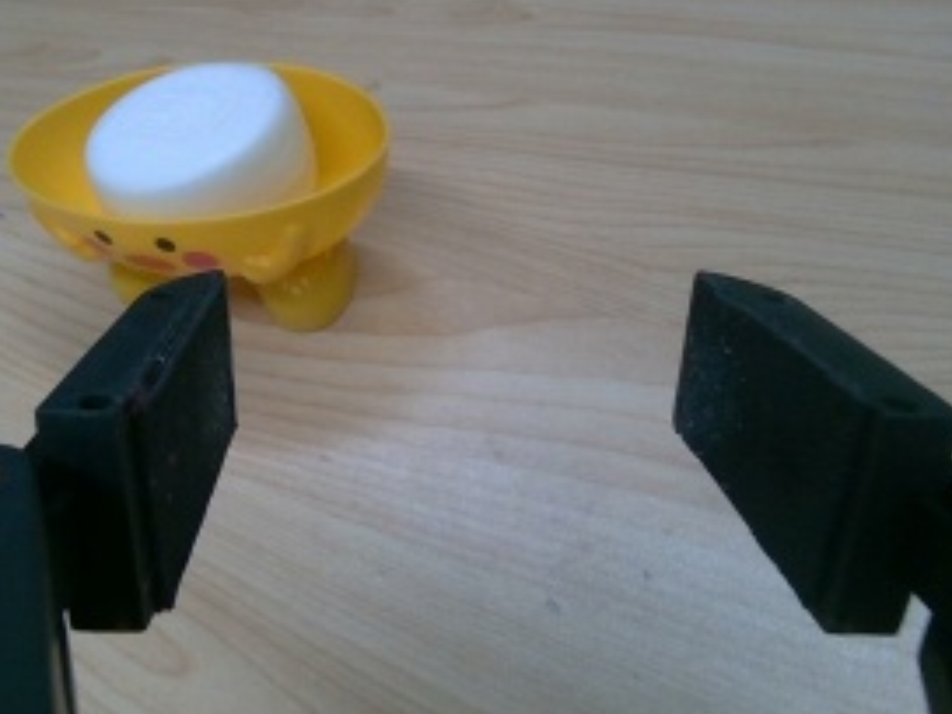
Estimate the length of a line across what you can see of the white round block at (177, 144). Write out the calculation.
Physical size ~ 6.4 cm
Endpoints: (84, 158), (306, 126)
Size in the image = sqrt((306 - 84)**2 + (158 - 126)**2) = 224 px
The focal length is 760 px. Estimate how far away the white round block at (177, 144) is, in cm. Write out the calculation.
Distance = focal length * physical size / size in the image = 760 * 6.4 / 224 = 21.7 cm
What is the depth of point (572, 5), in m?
0.34
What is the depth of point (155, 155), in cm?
21.0
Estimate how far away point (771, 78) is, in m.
0.28
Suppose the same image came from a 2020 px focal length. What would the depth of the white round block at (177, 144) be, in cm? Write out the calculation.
Distance = focal length * physical size / size in the image = 2020 * 6.4 / 224 = 57.7 cm
